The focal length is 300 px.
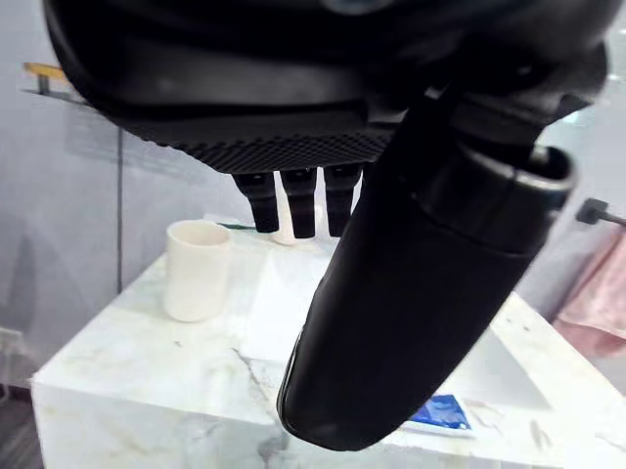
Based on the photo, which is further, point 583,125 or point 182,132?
point 583,125

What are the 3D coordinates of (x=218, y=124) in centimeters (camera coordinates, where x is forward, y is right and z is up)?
(6.2, -2.3, 2.6)

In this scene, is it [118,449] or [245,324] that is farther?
[245,324]

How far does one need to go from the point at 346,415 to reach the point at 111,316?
39.6 cm

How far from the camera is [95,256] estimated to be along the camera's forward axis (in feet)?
2.579

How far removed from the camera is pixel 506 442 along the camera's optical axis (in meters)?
0.348

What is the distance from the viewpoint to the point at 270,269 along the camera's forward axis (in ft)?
1.840

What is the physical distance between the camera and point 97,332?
33.6 cm

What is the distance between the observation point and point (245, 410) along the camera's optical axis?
303 millimetres

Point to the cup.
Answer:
[196,271]

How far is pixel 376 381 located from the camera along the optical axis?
0.067 meters

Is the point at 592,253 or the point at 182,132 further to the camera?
the point at 592,253

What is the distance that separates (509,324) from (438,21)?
2.267 ft

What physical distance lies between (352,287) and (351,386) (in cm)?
2.5

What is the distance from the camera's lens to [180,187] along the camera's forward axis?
69.7cm

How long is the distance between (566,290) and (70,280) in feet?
4.451

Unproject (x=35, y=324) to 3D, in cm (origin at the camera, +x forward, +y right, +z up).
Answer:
(89.2, -88.1, -23.3)

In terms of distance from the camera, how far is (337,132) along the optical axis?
0.219 ft
